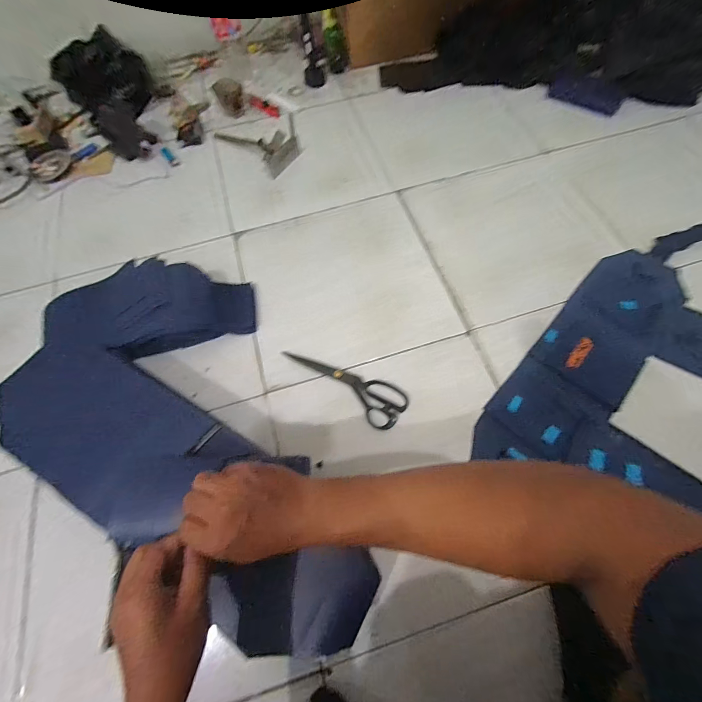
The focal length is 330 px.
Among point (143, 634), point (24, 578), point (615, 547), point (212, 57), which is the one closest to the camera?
point (615, 547)

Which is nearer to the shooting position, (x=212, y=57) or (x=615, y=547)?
(x=615, y=547)

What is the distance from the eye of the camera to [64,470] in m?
0.439

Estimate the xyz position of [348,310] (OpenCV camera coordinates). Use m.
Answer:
(-0.005, -0.086, 0.684)

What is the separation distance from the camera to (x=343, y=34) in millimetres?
931

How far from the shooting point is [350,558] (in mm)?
426

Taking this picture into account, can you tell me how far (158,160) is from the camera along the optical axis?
854 mm

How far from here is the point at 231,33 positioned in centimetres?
85.8

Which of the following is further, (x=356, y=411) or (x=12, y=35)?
(x=12, y=35)

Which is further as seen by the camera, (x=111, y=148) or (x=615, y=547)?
(x=111, y=148)

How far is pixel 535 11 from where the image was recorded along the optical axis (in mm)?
856

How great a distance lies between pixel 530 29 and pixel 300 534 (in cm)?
130.0

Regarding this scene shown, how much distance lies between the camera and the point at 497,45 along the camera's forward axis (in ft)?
3.022

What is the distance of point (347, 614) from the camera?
15.92 inches

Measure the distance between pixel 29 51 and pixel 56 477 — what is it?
1392mm

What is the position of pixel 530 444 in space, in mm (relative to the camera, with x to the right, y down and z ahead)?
(296, 155, 537)

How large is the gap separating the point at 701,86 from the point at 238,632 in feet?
5.002

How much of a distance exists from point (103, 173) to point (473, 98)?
1038mm

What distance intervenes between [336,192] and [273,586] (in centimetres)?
80.0

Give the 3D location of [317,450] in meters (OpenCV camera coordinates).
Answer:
(-0.056, 0.168, 0.550)

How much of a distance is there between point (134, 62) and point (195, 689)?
4.553ft

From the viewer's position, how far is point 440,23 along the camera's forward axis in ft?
3.000

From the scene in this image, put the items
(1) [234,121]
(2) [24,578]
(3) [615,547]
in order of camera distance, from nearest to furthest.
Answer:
1. (3) [615,547]
2. (2) [24,578]
3. (1) [234,121]
